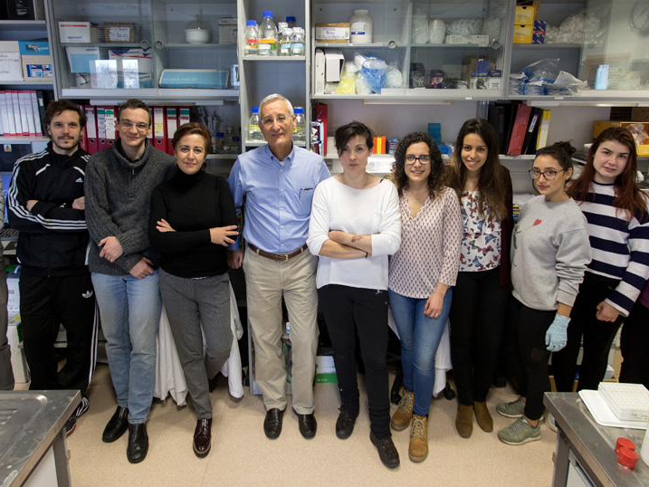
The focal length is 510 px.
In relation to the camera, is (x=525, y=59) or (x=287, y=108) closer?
(x=287, y=108)

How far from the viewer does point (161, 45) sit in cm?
315

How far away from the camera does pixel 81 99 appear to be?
10.7 feet

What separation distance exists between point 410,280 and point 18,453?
1.59 metres

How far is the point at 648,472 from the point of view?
1.27 meters

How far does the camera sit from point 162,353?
106 inches

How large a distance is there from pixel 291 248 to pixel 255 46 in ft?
3.85

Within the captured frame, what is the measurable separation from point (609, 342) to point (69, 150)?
2.72 metres

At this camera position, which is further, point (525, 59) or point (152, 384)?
point (525, 59)

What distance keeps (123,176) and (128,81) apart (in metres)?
1.06

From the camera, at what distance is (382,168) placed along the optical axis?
9.93 feet

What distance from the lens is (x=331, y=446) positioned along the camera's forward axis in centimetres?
252

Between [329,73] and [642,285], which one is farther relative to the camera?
[329,73]

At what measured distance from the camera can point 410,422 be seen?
2.65 metres

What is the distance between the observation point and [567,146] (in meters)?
2.32

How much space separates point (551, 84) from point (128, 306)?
269 centimetres

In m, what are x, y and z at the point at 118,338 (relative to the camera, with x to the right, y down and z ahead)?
(-1.01, 0.47, 2.49)

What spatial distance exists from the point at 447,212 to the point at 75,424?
7.17 feet

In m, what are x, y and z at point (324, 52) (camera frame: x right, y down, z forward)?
(0.00, -1.16, 3.09)

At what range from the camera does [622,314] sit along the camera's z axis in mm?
2285

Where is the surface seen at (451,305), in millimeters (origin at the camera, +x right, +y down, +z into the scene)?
(601, 295, 2435)
